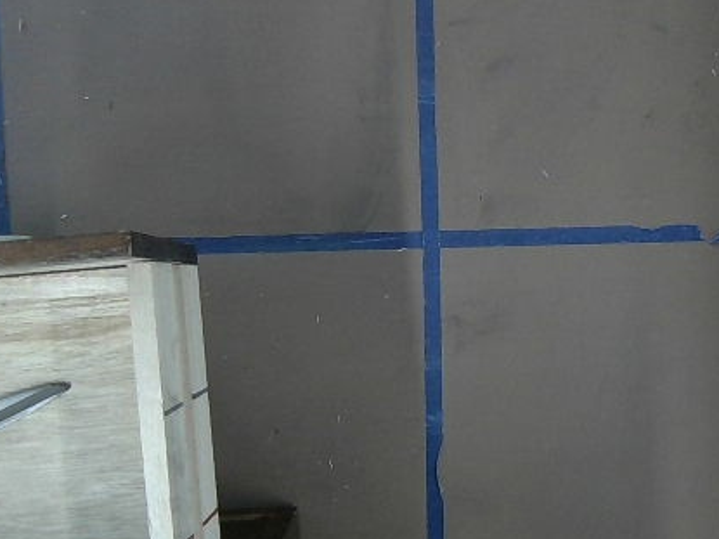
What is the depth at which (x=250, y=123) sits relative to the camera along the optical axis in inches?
18.26

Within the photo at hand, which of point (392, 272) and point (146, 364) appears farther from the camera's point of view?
point (392, 272)

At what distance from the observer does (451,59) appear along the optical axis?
1.487 feet

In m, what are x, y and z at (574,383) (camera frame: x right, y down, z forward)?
(0.125, 0.066, 0.458)

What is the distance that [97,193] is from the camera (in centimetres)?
47.2

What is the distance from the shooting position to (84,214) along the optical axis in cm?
47.4

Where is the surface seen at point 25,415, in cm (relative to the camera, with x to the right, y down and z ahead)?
(-14.6, 6.4, 36.2)

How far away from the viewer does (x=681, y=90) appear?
44.4cm

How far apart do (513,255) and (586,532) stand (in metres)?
0.170

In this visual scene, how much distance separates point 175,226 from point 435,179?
15.1cm

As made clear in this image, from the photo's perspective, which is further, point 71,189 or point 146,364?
point 71,189

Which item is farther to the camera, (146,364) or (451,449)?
(451,449)

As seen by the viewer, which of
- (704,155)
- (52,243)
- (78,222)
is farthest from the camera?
(78,222)

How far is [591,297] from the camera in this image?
454mm

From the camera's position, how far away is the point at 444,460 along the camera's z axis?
18.33 inches

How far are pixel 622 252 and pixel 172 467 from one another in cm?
27.6

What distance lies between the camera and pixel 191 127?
46.6cm

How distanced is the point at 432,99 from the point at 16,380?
10.10 inches

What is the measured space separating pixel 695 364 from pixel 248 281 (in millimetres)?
263

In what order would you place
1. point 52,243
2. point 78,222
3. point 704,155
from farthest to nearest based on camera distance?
point 78,222 > point 704,155 > point 52,243

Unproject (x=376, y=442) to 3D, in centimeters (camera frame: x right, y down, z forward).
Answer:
(1.0, 10.1, 46.8)

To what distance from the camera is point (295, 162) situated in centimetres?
46.3

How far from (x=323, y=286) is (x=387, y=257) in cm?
4.1
